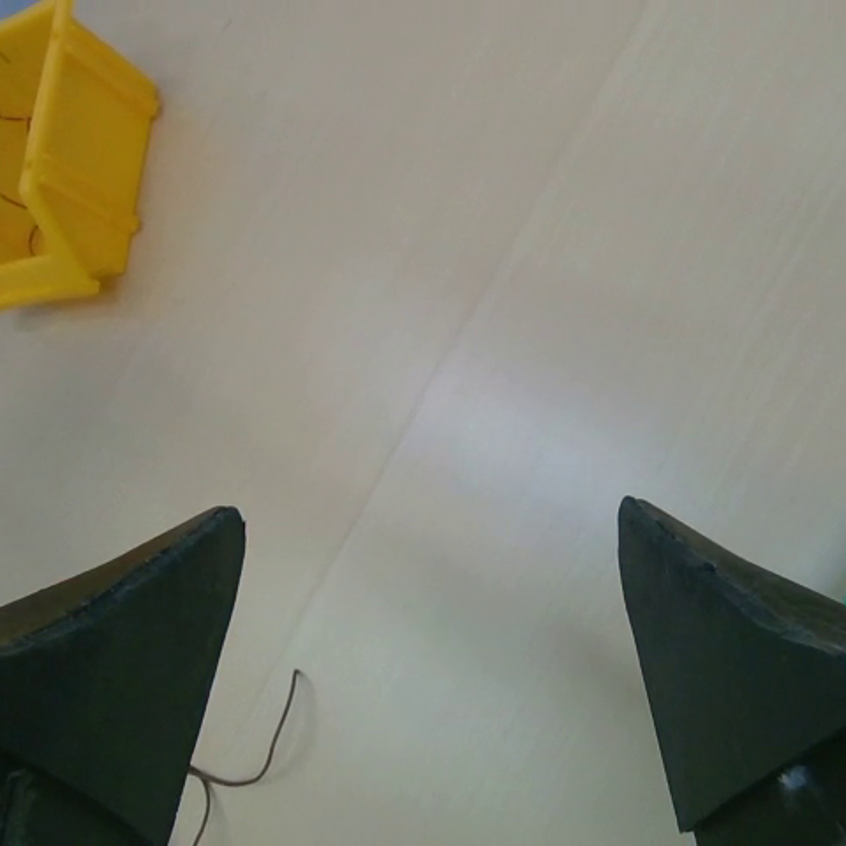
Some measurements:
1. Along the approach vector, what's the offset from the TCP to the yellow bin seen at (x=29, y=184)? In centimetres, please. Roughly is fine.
27 cm.
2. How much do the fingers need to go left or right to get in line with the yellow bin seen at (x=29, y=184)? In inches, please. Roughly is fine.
For the yellow bin seen at (x=29, y=184): 9 in to the left.
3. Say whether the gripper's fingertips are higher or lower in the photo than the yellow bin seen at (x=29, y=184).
In the photo, the gripper's fingertips appear lower than the yellow bin seen at (x=29, y=184).
